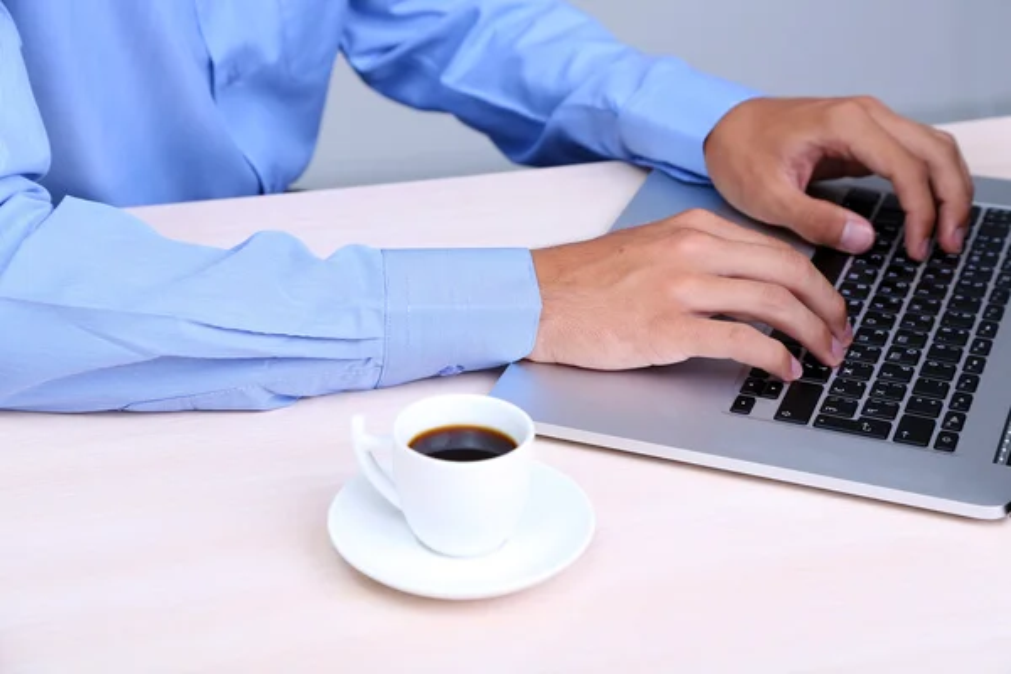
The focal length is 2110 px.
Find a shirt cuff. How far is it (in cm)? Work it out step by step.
Position in the image: (457, 310)
Edges: (386, 332), (538, 287)
Apparent span = sqrt((538 - 386)^2 + (332 - 287)^2) = 159 px
True span: about 8.9 cm
Depth = focal length * true span / apparent span = 2110 * 8.9 / 159 = 118.1 cm
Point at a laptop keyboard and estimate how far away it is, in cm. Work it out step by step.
Position in the image: (902, 334)
Edges: (821, 428), (1006, 213)
Apparent span = sqrt((1006 - 821)^2 + (428 - 213)^2) = 284 px
True span: about 16.3 cm
Depth = focal length * true span / apparent span = 2110 * 16.3 / 284 = 121.1 cm
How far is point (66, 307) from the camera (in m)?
1.142
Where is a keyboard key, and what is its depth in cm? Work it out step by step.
Position in the image: (855, 427)
Edges: (814, 420), (890, 432)
Apparent span = sqrt((890 - 814)^2 + (432 - 420)^2) = 77 px
True span: about 4.1 cm
Depth = focal length * true span / apparent span = 2110 * 4.1 / 77 = 112.4 cm
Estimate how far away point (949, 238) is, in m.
1.342
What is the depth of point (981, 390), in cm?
115.4
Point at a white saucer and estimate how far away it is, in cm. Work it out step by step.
Position in the image: (462, 578)
Edges: (334, 545), (590, 538)
Apparent span = sqrt((590 - 334)^2 + (545 - 538)^2) = 256 px
True span: about 12.4 cm
Depth = focal length * true span / apparent span = 2110 * 12.4 / 256 = 102.2 cm
